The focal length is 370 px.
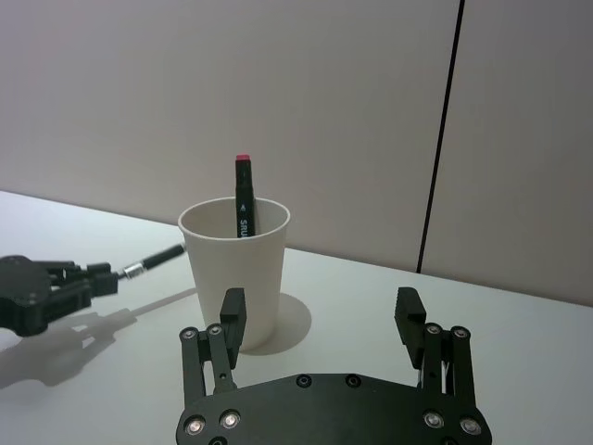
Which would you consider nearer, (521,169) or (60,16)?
(521,169)

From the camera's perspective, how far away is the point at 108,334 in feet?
1.071

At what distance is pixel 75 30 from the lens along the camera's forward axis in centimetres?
47.7

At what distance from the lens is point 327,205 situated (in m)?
0.444

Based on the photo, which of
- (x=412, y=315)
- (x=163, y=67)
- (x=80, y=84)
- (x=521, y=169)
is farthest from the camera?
(x=80, y=84)

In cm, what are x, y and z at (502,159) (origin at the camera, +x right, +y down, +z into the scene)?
(20.1, -6.2, 35.6)

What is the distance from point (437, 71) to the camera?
34.7 cm

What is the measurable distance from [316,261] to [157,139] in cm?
27.5

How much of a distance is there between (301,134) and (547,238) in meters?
0.282

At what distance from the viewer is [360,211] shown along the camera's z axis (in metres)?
0.432

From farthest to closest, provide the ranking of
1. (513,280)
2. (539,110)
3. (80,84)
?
1. (80,84)
2. (513,280)
3. (539,110)

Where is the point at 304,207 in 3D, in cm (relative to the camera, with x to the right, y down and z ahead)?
(0.7, -1.9, 45.6)

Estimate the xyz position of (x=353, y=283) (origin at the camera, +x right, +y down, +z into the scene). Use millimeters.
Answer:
(62, 68, 408)

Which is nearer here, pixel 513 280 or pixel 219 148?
pixel 513 280

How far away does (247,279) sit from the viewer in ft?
0.894

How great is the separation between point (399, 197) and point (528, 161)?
12.8cm

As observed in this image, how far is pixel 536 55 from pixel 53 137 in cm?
64.7

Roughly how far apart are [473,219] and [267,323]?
24.4 cm

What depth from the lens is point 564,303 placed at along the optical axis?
37.8cm

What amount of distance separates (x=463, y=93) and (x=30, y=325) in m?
0.408

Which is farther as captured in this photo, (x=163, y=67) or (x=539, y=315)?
(x=163, y=67)

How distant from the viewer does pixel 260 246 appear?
262mm

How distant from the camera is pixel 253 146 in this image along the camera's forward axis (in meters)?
0.449
